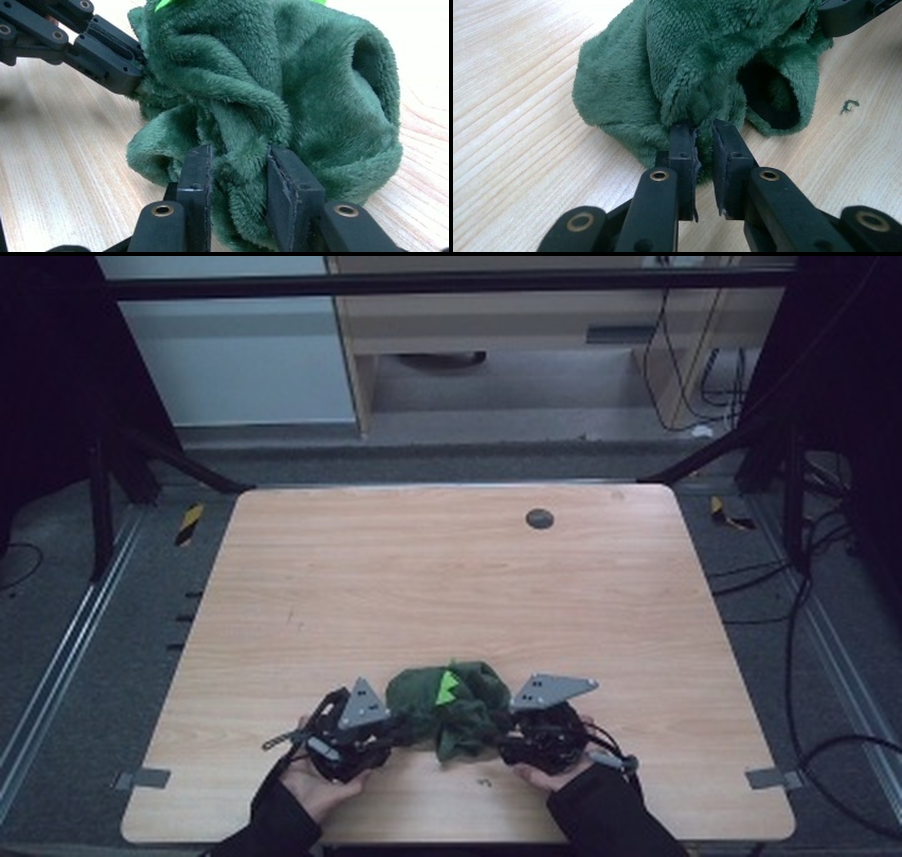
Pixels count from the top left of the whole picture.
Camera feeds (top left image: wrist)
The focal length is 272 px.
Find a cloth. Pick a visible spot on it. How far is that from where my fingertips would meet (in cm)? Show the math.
Where the fingertips would meet: pixel (235, 165), depth ≈ 11.2 cm
Cloth: pixel (275, 94), depth ≈ 10.0 cm
Ahead = object depth - fingertip depth = 10.0 - 11.2 = -1.2 cm
Right of the fingertips ≈ 1.4 cm
Down from the fingertips ≈ -2.7 cm
Total distance = sqrt(ahead^2 + right^2 + down^2) = sqrt((-1.2)^2 + 1.4^2 + (-2.7)^2) = 3.3 cm
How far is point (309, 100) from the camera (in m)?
0.108
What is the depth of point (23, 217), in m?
0.166
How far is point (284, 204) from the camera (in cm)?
7.7
